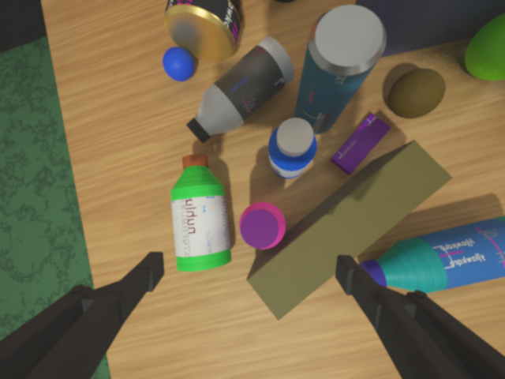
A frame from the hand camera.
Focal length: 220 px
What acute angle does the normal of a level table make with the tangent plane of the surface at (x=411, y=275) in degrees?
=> 65
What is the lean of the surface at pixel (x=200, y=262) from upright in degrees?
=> 78
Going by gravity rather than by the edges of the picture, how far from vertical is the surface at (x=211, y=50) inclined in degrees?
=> 0
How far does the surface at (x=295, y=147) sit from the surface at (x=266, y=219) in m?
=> 0.06
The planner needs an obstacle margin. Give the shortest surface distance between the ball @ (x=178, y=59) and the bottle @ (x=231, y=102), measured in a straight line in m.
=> 0.04
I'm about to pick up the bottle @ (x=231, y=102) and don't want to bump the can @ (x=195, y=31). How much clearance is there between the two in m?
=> 0.02
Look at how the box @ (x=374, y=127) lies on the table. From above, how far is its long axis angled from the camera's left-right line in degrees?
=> 49
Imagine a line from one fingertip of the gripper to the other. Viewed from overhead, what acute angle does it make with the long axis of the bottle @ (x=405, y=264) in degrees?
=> 16
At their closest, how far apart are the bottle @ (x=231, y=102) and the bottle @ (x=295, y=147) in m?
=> 0.04
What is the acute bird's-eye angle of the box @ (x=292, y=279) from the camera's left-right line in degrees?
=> 40
